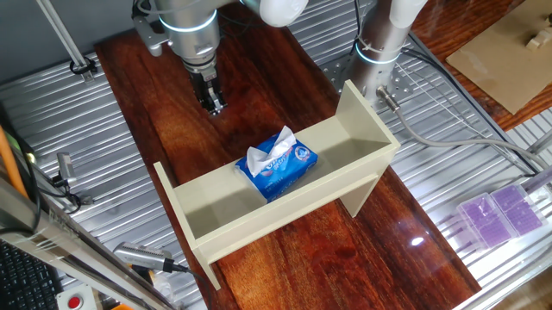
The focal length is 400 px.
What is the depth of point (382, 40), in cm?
100.4
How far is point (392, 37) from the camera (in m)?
0.99
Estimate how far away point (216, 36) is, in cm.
73.2
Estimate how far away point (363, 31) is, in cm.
103.4
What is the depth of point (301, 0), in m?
0.64
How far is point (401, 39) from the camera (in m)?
1.01
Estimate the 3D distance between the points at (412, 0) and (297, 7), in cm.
37.9
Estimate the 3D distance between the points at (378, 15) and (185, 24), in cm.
51.0
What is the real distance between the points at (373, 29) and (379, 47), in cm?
5.4
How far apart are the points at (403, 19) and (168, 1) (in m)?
0.57
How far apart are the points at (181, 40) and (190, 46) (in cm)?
1.9
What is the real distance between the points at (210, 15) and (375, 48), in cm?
51.2
